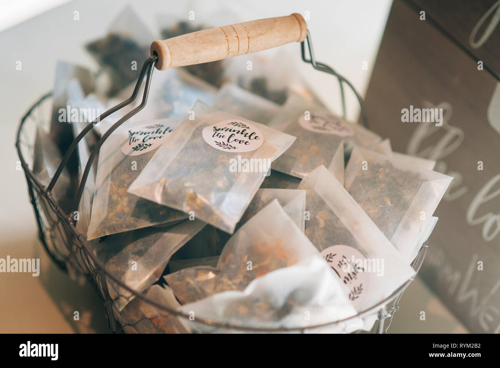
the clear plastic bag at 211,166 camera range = 36 centimeters
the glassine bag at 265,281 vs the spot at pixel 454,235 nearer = the glassine bag at 265,281
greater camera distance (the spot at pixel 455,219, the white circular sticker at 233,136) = the spot at pixel 455,219
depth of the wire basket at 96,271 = 35 centimeters
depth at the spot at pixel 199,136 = 37 centimeters
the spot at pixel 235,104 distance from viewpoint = 48 centimeters
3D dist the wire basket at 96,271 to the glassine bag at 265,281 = 11 centimeters
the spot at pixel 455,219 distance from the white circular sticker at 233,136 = 21 centimeters
